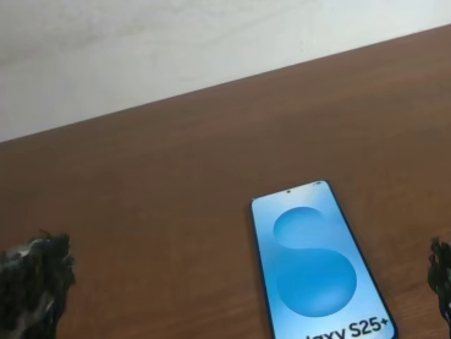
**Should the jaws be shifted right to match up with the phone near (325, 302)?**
yes

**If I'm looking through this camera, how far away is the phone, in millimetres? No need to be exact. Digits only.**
268

